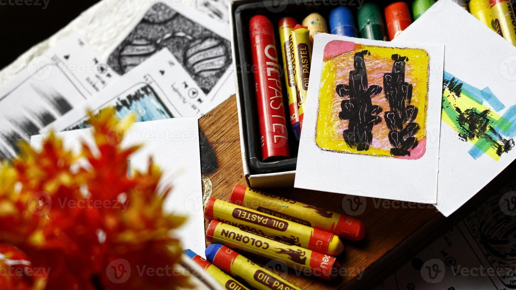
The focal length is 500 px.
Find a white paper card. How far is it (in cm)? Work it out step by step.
Position in the image: (171, 163)
Edges: (80, 129), (202, 216)
Span in the image = √((202 - 80)² + (216 - 129)²) = 150 px
Real span ≈ 7.7 cm
Distance from the camera = focal length × real span / span in the image = 500 × 7.7 / 150 = 25.7 cm
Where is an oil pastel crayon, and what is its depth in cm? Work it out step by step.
Position in the image: (269, 90)
Edges: (259, 15), (276, 159)
Span in the image = √((276 - 259)² + (159 - 15)²) = 145 px
Real span ≈ 6.8 cm
Distance from the camera = focal length × real span / span in the image = 500 × 6.8 / 145 = 23.4 cm
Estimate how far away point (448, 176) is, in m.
0.213
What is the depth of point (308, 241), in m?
0.218
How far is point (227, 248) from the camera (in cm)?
22.6
